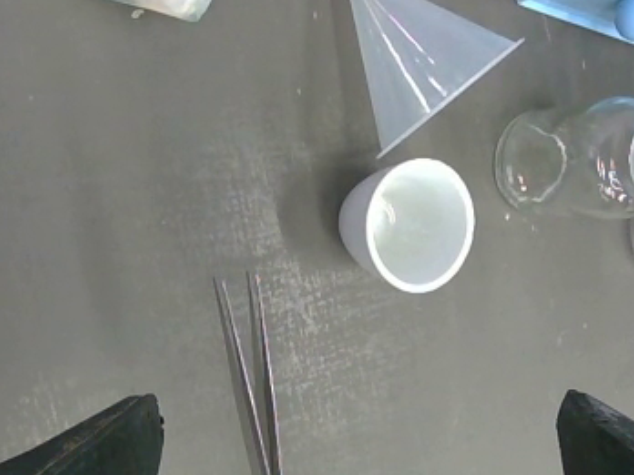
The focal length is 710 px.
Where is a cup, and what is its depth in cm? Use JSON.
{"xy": [409, 219], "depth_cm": 27.1}
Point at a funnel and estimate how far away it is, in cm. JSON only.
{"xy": [425, 55], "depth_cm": 23.6}
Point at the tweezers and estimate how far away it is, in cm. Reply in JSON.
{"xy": [263, 437], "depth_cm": 27.3}
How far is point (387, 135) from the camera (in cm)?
24.9
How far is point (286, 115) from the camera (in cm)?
25.8
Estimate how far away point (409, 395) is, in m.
0.30
